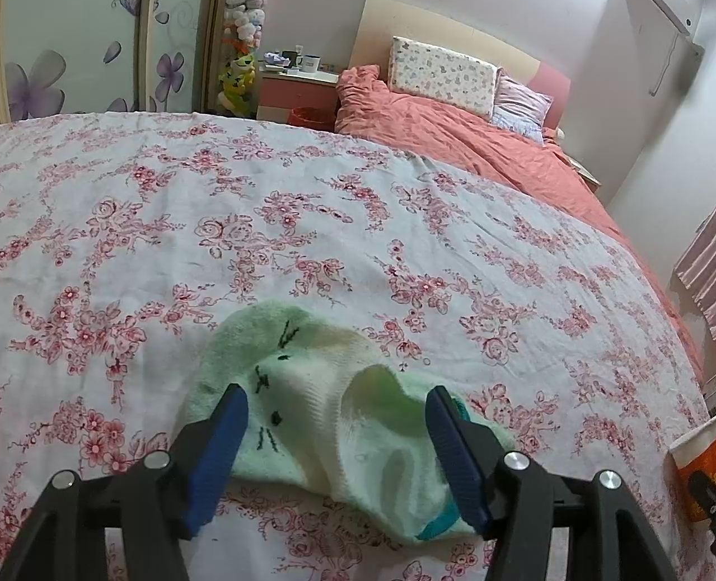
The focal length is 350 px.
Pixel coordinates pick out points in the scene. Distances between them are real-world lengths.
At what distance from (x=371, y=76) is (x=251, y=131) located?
5.377 ft

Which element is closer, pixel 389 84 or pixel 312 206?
pixel 312 206

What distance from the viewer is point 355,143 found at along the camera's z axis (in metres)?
0.31

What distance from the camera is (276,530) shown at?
0.299 feet

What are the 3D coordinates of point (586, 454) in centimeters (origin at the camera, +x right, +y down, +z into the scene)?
(12.8, 8.7, 14.3)

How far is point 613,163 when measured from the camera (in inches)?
88.49

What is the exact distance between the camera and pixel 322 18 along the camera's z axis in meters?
1.57

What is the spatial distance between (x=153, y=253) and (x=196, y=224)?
3.3 cm

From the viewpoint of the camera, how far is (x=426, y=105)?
155.3 centimetres

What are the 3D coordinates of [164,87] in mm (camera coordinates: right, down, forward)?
(-919, -1015, 1267)

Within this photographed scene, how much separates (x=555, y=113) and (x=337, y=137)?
241.0cm

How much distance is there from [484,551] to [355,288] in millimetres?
139

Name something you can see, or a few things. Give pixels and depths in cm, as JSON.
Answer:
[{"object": "pale green sock", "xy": [317, 405], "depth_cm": 11.1}, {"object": "bedside table", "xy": [296, 86], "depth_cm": 161.2}]

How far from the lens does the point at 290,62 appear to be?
165.3 cm

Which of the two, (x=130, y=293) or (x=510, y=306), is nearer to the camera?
(x=130, y=293)

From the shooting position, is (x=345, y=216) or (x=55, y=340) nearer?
(x=55, y=340)

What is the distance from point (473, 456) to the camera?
0.08 m

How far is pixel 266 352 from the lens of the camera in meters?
0.13
